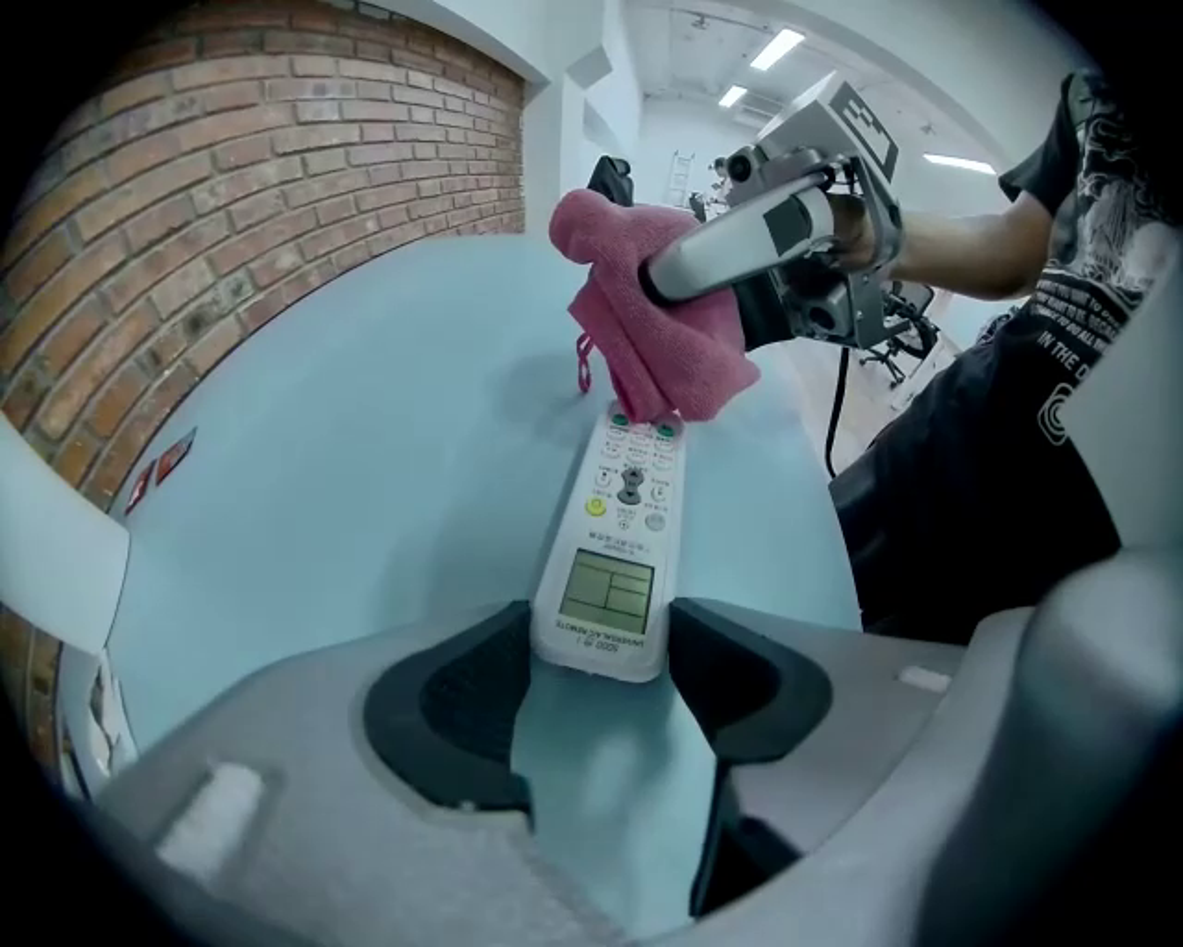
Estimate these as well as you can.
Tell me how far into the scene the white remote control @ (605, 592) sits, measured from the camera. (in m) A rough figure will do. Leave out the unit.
0.09
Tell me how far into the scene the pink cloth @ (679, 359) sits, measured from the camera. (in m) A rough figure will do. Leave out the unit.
0.12
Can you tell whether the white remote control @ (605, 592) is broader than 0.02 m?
Yes
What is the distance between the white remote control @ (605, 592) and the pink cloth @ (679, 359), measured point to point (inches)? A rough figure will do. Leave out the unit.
4
